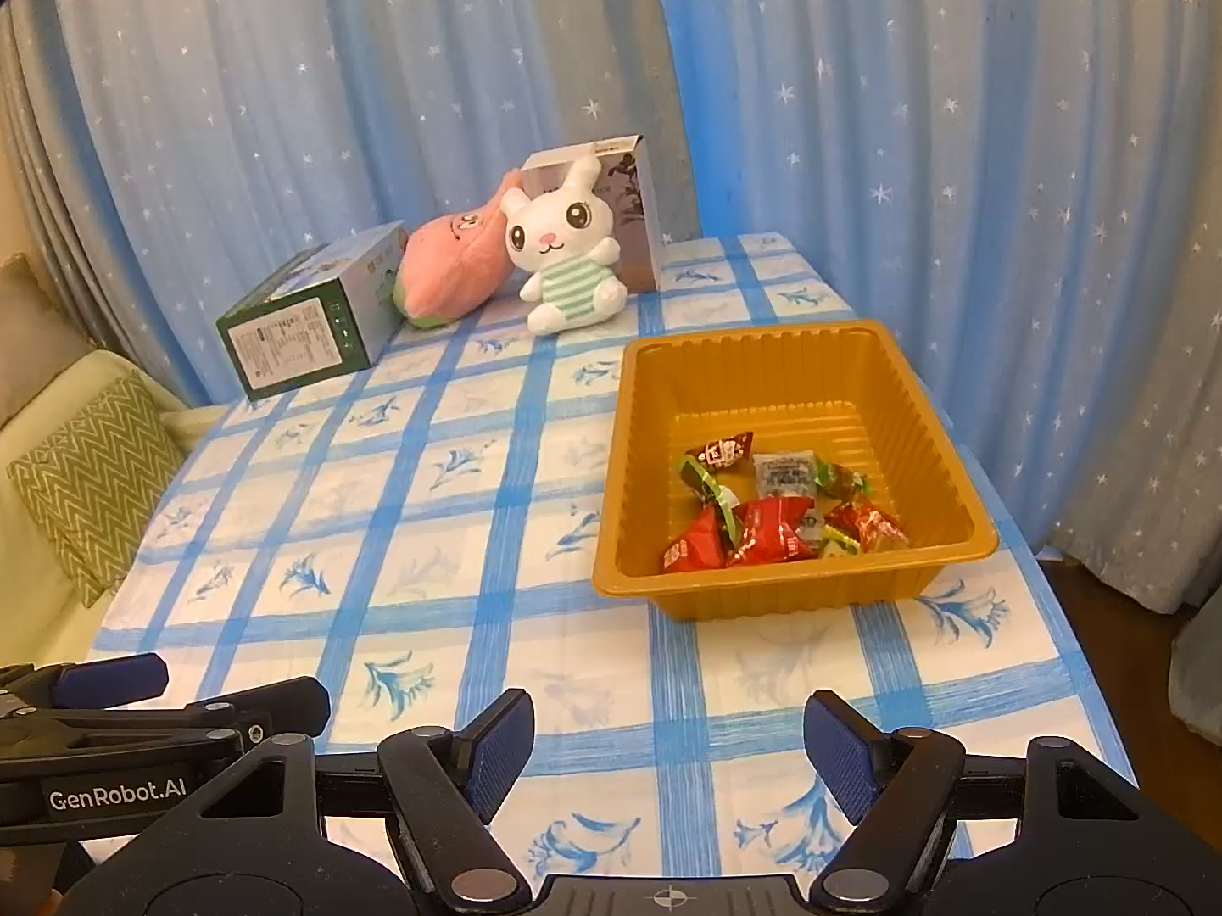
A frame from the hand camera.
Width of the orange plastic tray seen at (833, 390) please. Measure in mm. Best guess: 219 mm.
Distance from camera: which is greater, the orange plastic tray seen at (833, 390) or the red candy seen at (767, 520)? The more distant is the orange plastic tray.
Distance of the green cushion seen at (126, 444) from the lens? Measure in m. The camera is 1.015 m from the green cushion seen at (126, 444).
